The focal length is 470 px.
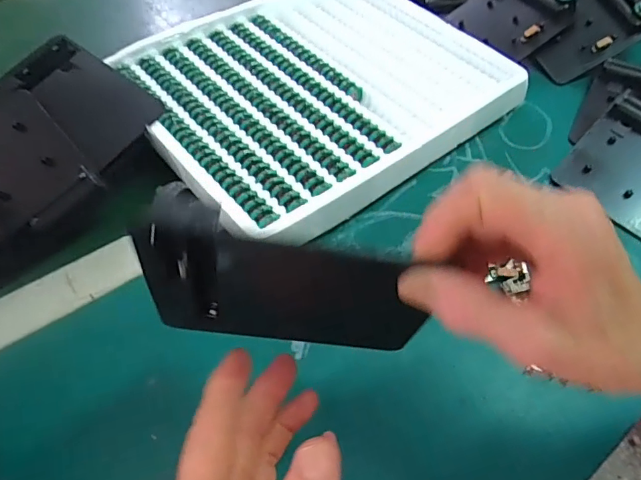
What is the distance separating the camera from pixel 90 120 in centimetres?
41.5

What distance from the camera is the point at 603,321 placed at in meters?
0.16

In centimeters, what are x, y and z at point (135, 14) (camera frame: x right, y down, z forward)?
(-21.4, -26.6, 59.1)

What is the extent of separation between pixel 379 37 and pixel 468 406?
1.294ft

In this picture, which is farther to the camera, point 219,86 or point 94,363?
point 219,86

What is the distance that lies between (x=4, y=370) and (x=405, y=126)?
13.92 inches

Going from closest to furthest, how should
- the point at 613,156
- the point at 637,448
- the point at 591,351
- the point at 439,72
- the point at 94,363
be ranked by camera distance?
the point at 591,351 < the point at 94,363 < the point at 613,156 < the point at 439,72 < the point at 637,448

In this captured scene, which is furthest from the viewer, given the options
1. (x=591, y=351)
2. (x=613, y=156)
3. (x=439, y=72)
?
(x=439, y=72)

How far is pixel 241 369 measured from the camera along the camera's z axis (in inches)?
9.18

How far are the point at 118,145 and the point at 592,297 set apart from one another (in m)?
0.37

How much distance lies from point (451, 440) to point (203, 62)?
40.6 cm

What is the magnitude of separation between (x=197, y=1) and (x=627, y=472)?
1.20 meters

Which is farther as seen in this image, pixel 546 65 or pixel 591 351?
pixel 546 65

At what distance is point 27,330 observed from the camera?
35.1 cm

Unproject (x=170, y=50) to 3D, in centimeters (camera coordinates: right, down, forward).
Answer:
(-14.6, -18.9, 49.5)

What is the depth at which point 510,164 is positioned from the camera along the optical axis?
1.407 feet

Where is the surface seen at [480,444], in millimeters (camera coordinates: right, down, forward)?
(104, 132, 294)

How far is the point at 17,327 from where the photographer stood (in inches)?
13.83

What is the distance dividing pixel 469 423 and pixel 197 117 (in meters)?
0.33

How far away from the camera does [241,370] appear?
23.2cm

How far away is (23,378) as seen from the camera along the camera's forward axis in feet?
1.08

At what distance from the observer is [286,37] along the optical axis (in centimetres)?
50.8

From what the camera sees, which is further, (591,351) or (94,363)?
(94,363)
